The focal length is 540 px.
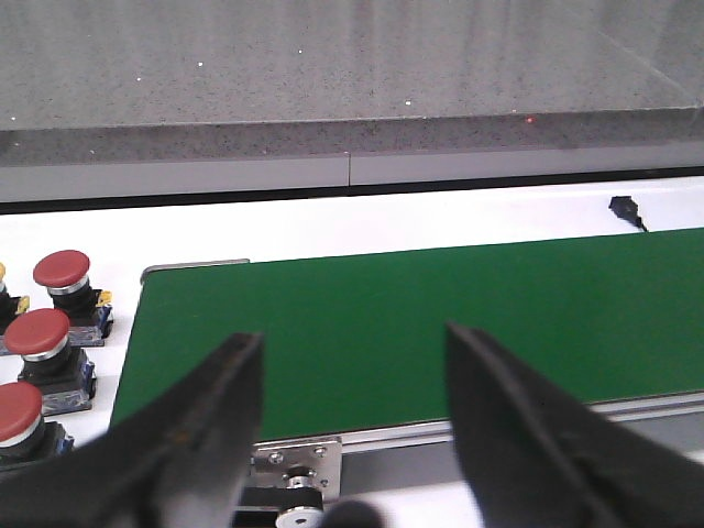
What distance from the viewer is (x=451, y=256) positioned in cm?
42.1

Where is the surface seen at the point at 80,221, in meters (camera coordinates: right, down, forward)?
(-0.280, -0.018, 0.559)

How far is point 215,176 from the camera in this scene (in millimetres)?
577

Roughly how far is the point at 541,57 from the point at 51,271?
1.928 feet

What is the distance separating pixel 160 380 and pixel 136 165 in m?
0.298

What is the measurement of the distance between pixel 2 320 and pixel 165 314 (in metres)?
0.138

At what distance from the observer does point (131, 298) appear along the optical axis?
47.4cm

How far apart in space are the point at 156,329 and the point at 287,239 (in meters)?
0.201

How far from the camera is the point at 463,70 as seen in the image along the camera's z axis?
63.8cm

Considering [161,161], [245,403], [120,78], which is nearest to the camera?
[245,403]

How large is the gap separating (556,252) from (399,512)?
224 mm

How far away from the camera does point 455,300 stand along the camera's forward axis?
1.257 ft

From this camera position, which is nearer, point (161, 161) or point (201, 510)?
point (201, 510)

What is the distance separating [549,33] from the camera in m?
0.747

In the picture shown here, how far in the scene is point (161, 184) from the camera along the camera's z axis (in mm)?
576

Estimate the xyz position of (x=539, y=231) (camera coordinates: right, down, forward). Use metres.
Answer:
(0.192, -0.008, 0.557)

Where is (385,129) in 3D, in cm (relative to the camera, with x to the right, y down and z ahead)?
(3.3, -11.3, 55.0)

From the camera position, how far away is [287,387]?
0.325 metres

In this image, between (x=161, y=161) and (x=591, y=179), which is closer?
(x=161, y=161)

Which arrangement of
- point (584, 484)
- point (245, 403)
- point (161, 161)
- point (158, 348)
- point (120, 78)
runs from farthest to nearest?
1. point (120, 78)
2. point (161, 161)
3. point (158, 348)
4. point (245, 403)
5. point (584, 484)

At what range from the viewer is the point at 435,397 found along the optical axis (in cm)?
32.1

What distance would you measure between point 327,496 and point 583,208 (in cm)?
41.4

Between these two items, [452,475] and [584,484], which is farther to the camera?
[452,475]
